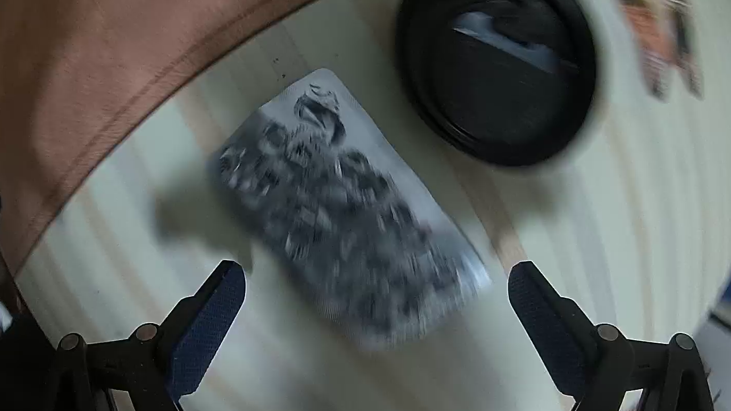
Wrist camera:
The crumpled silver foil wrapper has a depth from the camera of 13 cm.
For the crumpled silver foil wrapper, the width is 7 cm.
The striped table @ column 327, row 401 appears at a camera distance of 14 cm.
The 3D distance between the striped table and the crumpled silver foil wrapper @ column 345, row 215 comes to 11 cm.
